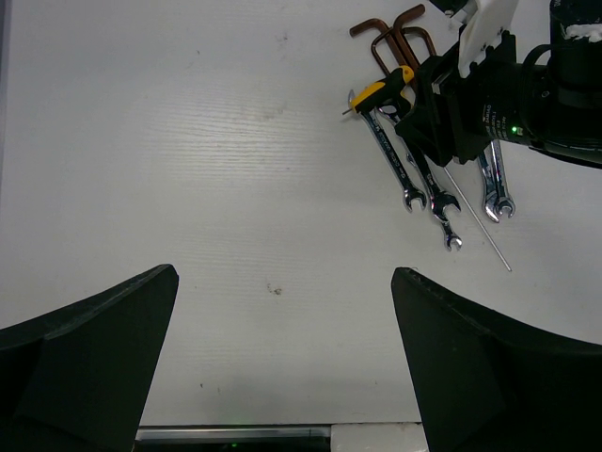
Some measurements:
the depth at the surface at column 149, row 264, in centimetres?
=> roughly 37.3cm
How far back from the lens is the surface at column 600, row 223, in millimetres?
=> roughly 411mm
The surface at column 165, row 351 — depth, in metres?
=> roughly 0.370m
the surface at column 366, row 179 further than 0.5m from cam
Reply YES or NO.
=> NO
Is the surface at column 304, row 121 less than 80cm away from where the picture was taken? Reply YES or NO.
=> YES
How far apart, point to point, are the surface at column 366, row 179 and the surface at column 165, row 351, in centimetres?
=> roughly 27.4cm
